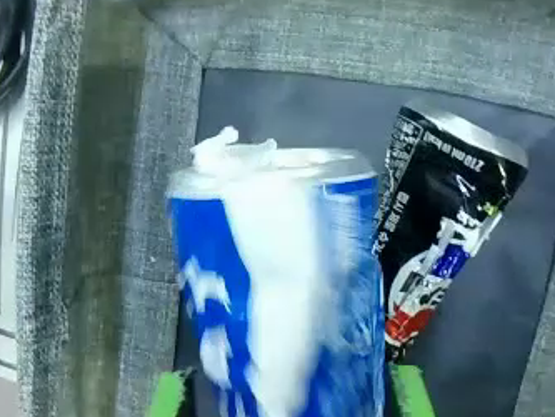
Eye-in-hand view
- the basket at (80, 152) depth value: 226mm
- point (77, 262) / point (464, 45) distance: 177mm
- true distance the basket at (80, 152) to point (419, 175): 128mm
